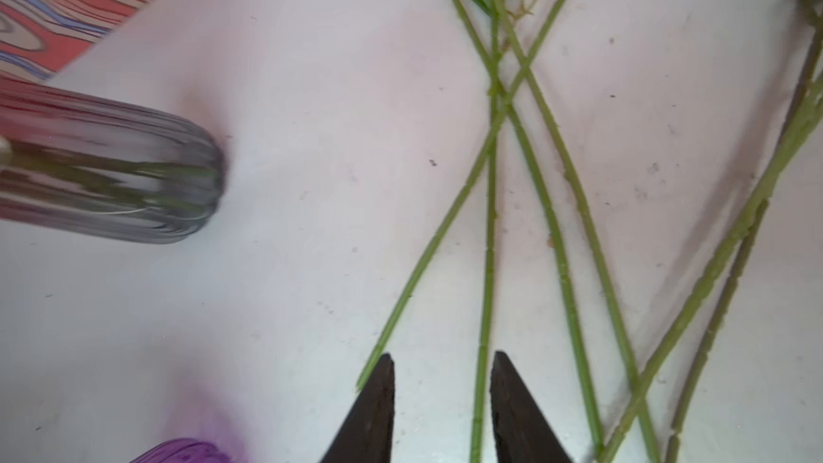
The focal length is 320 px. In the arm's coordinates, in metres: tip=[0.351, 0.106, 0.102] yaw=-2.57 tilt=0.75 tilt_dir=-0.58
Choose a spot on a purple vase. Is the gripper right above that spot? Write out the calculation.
Purple vase: pixel (185, 455)
Where the gripper would land: (493, 316)
Error right in the picture ~ -0.208 m
Error up in the picture ~ -0.091 m
Picture right, in the arm's axes = (cos(yaw), sin(yaw)) = (cos(-2.57), sin(-2.57)) = (-0.841, -0.541)
Picture up, in the arm's axes = (-sin(yaw), cos(yaw)) = (0.541, -0.841)
Move = error right * picture right + error up * picture up = -0.208 * (-0.841, -0.541) + (-0.091) * (0.541, -0.841) = (0.126, 0.189) m
New position = tip + move = (0.351, 0.106) + (0.126, 0.189) = (0.477, 0.295) m
Distance to move = sqrt(0.126**2 + 0.189**2) = 0.227 m
Lined up (within 0.02 m)? 0.227 >= 0.02, so no
